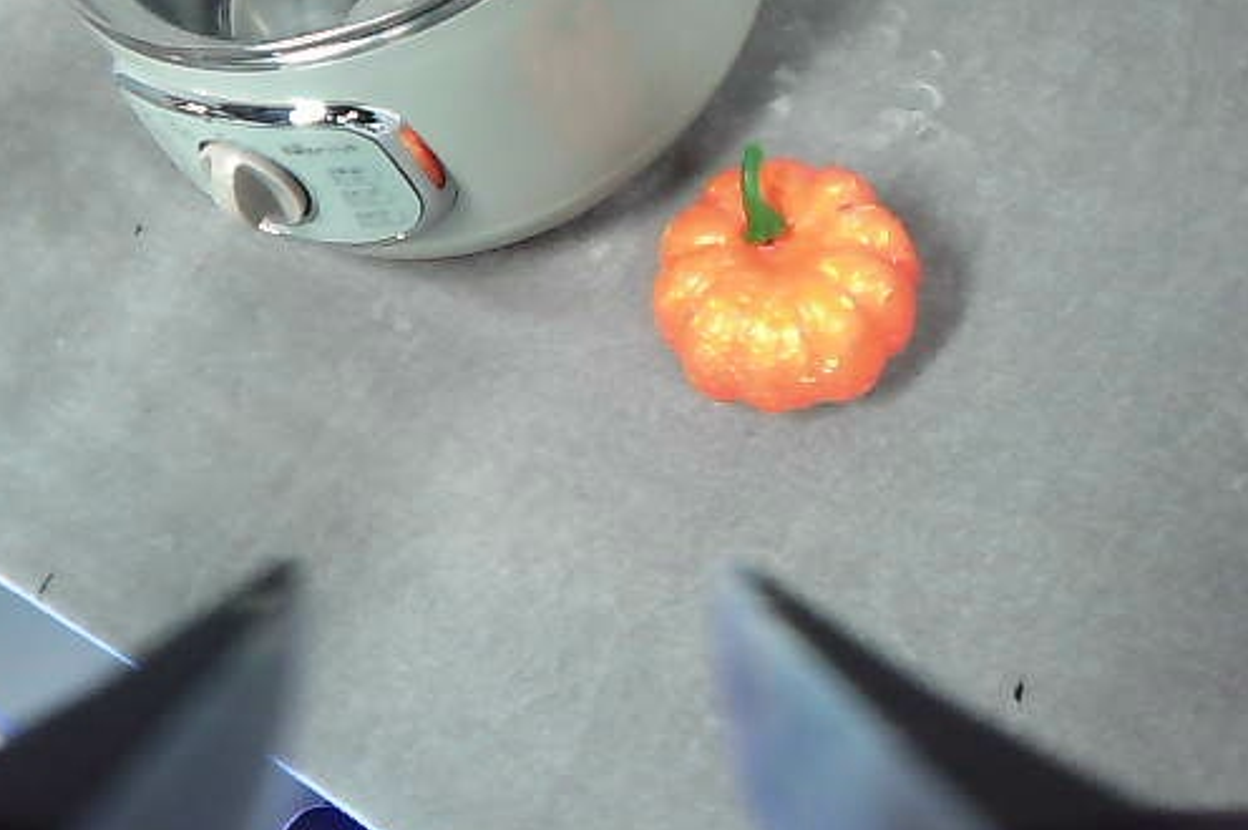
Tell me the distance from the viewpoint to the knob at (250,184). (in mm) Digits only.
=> 374
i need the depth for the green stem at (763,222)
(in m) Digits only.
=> 0.347
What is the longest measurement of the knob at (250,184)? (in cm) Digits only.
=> 3.8
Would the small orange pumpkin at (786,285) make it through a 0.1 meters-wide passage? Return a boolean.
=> True
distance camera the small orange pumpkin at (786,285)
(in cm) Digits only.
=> 34.1
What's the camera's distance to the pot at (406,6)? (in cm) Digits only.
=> 31.4
